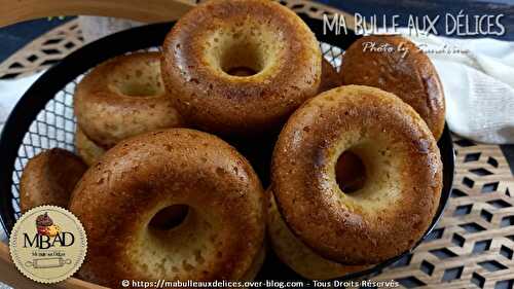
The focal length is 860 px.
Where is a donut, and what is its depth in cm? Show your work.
Location: (158, 188)
Opposite edges: (76, 215), (263, 205)
Size in the image = sqrt((263 - 76)^2 + (215 - 205)^2) = 187 px
Physical size: about 7.3 cm
Distance from the camera = focal length * physical size / size in the image = 860 * 7.3 / 187 = 33.6 cm
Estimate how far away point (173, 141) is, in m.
0.34
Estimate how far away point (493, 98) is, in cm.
47.1
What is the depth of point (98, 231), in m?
0.33
